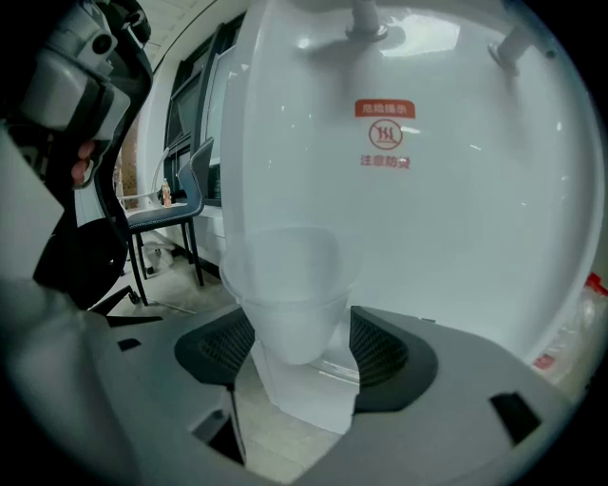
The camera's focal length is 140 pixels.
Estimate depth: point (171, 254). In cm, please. Along the camera's viewing axis, point (171, 254) is 101.9 cm out.
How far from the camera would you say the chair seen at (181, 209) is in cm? The depth of the chair seen at (181, 209) is 64.9 cm.
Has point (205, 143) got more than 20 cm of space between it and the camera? yes
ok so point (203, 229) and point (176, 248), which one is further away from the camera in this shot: Between point (203, 229) and point (176, 248), the object deeper in the scene is point (176, 248).
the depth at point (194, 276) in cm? The distance from the camera to point (194, 276) comes out to 82.0 cm.
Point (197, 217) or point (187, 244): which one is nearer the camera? Point (197, 217) and point (187, 244) differ in depth, and the closer of them is point (197, 217).
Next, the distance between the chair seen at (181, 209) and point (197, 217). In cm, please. The distance of the chair seen at (181, 209) from point (197, 217) is about 11.1 cm.
